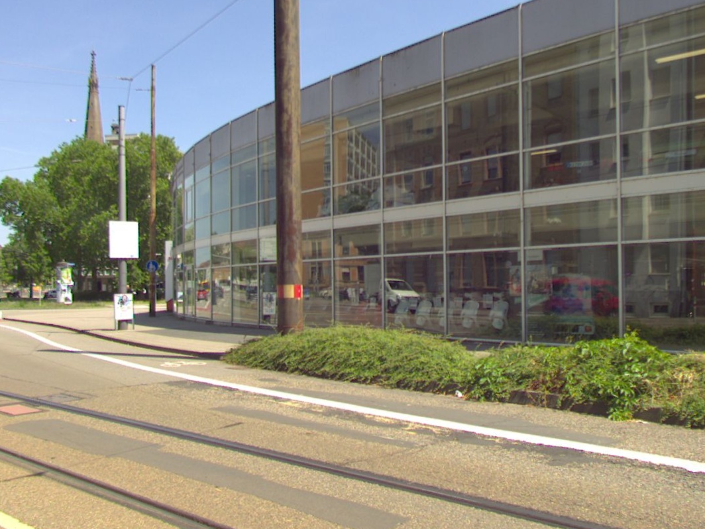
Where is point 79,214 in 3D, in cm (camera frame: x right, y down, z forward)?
(-3108, -555, 7420)

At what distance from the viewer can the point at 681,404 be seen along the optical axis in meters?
7.26

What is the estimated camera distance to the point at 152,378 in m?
11.2

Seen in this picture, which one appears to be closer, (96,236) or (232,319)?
(232,319)

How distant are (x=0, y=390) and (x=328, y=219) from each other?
33.7 feet

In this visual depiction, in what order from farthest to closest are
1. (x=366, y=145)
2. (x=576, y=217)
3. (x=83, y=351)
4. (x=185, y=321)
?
(x=185, y=321), (x=366, y=145), (x=83, y=351), (x=576, y=217)

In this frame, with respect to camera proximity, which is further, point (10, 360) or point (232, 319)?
point (232, 319)

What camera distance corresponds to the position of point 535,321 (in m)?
14.3

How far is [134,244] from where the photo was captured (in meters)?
23.4

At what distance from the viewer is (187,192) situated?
31466 mm

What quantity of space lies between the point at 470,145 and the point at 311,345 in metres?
12.5

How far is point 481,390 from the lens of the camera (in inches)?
343

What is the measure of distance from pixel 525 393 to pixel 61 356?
1159 cm

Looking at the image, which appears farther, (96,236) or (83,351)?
(96,236)

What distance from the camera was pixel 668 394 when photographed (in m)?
7.50

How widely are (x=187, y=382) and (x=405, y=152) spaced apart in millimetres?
14360

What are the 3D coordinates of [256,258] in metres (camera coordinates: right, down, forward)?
(-3.14, -0.20, 21.54)

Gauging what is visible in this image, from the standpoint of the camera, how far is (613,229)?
1376cm

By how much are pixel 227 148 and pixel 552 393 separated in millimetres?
17416

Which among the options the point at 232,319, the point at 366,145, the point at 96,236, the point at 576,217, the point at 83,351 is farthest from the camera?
the point at 96,236

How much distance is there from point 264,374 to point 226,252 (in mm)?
14434

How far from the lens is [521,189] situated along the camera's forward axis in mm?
15143

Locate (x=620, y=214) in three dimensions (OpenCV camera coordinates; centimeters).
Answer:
(498, -91, 1253)
